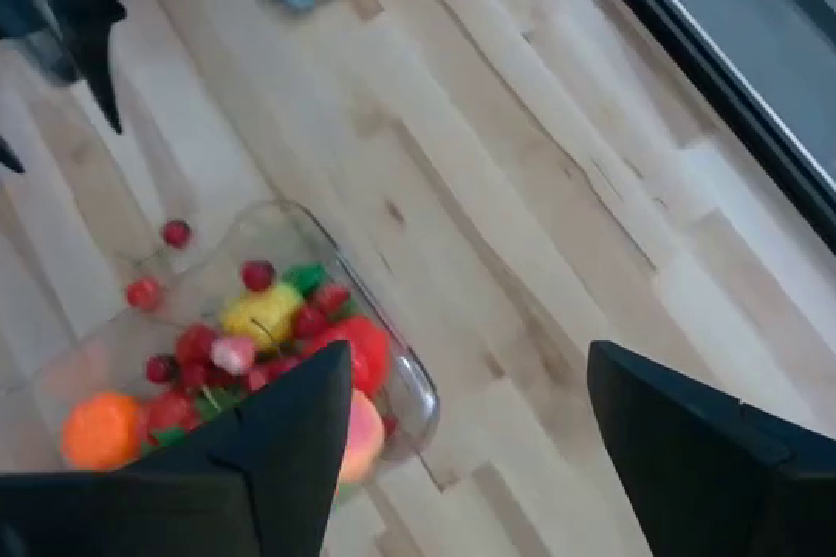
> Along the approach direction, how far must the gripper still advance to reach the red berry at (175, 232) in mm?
Approx. 278 mm
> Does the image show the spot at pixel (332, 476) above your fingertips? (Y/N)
N
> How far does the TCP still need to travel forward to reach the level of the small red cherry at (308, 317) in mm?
Approx. 219 mm
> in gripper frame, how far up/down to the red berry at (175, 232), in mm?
Down 48 mm
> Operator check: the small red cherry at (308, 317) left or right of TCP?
Left
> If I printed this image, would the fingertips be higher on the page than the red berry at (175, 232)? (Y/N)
N
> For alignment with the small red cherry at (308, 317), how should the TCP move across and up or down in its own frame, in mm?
Left 98 mm; down 92 mm
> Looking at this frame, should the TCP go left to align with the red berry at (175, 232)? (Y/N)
Y
